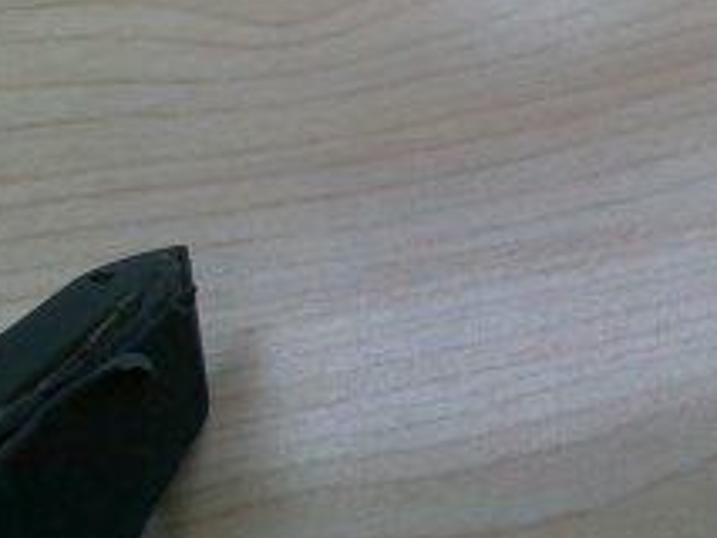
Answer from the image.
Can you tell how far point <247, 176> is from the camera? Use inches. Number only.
4.6
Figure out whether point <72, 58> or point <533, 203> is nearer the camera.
point <533, 203>
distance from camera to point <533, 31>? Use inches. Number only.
4.7
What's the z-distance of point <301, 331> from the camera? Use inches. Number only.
4.1
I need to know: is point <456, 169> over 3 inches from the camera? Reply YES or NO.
YES.
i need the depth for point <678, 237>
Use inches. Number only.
4.0
